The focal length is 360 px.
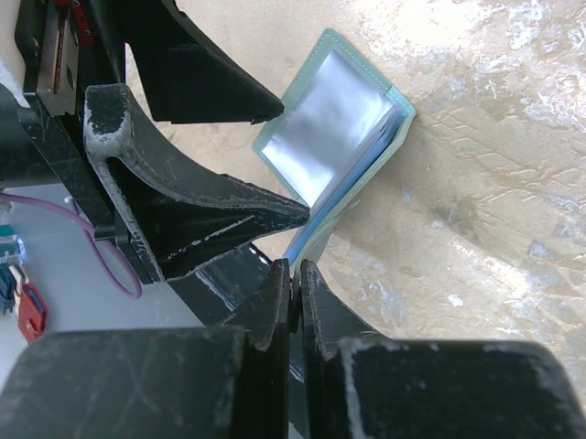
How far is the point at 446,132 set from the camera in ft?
0.661

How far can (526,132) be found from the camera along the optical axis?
0.179 m

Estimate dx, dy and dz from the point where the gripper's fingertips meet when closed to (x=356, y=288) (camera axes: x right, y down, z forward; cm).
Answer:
(4.1, 2.7, 10.6)

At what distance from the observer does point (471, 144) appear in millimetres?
195

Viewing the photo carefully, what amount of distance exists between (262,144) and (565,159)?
0.626 ft

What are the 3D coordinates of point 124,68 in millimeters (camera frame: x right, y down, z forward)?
(-76, -69, 156)

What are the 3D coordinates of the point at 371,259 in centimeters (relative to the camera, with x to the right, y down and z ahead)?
(4.8, 2.3, 24.4)

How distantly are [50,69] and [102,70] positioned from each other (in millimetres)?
37

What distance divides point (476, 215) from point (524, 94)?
6.5 centimetres

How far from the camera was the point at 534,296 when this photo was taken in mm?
190

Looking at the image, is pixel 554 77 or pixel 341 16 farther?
pixel 341 16

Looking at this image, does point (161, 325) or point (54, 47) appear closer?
point (54, 47)

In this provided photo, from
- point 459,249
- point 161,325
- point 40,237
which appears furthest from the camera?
point 40,237

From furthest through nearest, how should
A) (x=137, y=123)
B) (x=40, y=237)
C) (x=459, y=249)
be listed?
(x=40, y=237)
(x=459, y=249)
(x=137, y=123)

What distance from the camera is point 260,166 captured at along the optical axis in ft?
0.939

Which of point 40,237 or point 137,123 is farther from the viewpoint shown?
point 40,237

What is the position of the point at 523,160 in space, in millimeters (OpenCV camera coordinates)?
(114, -33, 182)

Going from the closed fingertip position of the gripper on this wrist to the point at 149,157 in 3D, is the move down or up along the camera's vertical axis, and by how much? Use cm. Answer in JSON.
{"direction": "up", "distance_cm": 3.7}

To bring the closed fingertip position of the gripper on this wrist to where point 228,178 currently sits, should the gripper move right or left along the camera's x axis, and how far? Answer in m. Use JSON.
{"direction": "left", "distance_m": 0.027}

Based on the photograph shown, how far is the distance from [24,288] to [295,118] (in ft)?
2.129

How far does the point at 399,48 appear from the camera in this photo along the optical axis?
0.682 ft

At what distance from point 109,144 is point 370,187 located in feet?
0.573

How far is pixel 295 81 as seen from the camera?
25.0 cm

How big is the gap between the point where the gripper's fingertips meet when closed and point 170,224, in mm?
56

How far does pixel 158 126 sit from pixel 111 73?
232mm

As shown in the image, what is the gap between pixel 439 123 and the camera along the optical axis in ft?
0.666

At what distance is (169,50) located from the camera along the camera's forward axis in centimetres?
17.2
